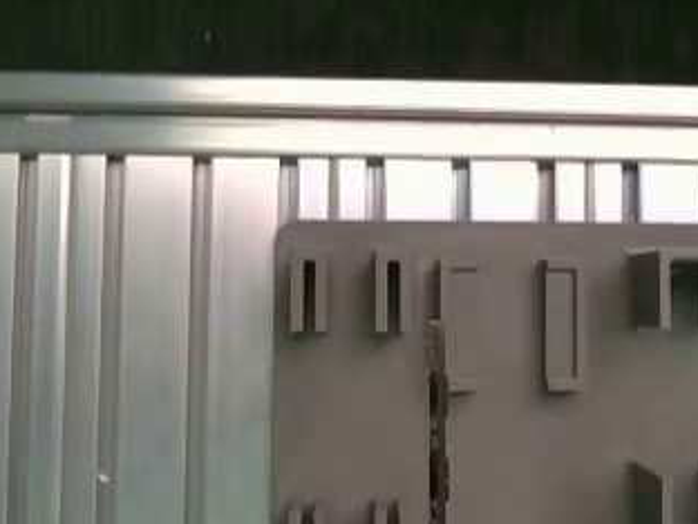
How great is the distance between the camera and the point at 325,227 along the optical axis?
400 millimetres

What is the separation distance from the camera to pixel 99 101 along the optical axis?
40.8 cm

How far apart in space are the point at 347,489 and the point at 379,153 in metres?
0.152

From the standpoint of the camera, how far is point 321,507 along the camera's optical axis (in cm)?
37.8

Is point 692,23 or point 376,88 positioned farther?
point 692,23

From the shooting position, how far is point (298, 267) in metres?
0.377

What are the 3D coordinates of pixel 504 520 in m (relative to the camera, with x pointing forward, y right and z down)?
(0.394, 0.069, 0.115)

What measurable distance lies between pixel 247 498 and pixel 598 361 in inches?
6.67

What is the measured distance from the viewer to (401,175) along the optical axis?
40.7cm

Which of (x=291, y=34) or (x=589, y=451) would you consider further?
(x=291, y=34)

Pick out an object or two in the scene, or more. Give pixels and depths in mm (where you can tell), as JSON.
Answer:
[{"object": "fixture", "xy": [611, 442], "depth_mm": 394}, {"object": "worktop", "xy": [32, 377], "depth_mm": 404}, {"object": "ram", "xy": [437, 424]}]

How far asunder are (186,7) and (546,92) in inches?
36.01

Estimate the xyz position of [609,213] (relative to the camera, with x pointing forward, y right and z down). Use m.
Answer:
(0.406, 0.120, -0.022)

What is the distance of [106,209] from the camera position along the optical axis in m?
0.410

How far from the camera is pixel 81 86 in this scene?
1.339 feet

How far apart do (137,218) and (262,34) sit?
0.864m

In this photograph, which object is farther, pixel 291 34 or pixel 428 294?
pixel 291 34

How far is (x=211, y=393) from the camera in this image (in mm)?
403
